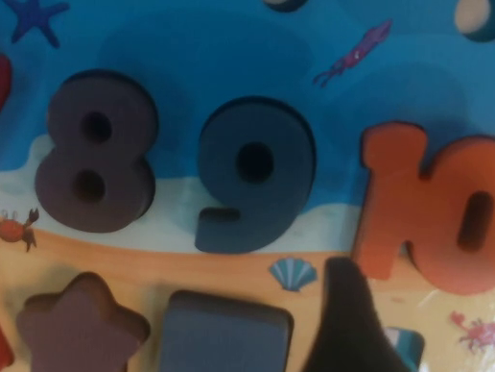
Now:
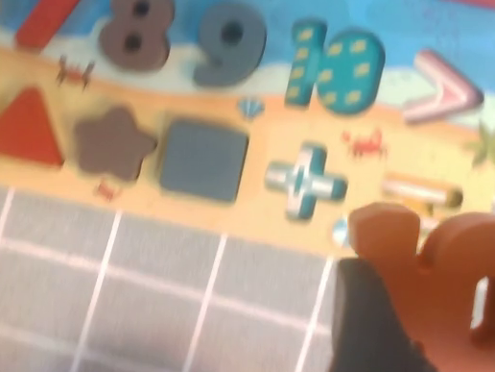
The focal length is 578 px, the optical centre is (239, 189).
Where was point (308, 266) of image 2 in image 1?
out of view
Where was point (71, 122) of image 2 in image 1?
[15, 300]
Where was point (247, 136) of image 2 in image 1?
[289, 320]
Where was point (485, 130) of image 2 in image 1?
out of view
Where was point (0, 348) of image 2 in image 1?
out of view
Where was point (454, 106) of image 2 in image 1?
out of view
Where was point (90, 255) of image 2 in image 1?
out of view
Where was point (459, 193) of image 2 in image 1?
out of view
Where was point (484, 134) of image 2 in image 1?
out of view
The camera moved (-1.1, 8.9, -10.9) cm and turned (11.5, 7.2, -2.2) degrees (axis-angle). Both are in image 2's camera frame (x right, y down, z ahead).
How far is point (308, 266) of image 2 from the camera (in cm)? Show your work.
Match in image 1: out of view, so can't triangulate
Estimated depth: about 26.3 cm
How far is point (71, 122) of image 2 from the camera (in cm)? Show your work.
Match in image 1: (15, 300)
Lens distortion: small
Corrected for the turn = (15, 300) rotated by (-11.5, -7.2, 2.2) degrees = (-98, 427)
Disparity in y = 427 - 122 = 305 px
Pixels from centre = 427 - 189 = 238 px
Depth = (focal length * move down - pixels from centre * move ahead) / disparity = (578 * 8.9 - 238 * (-10.9)) / 305 = (5144.2 - (-2594.2)) / 305 = 7738.4 / 305 = 25.4 cm
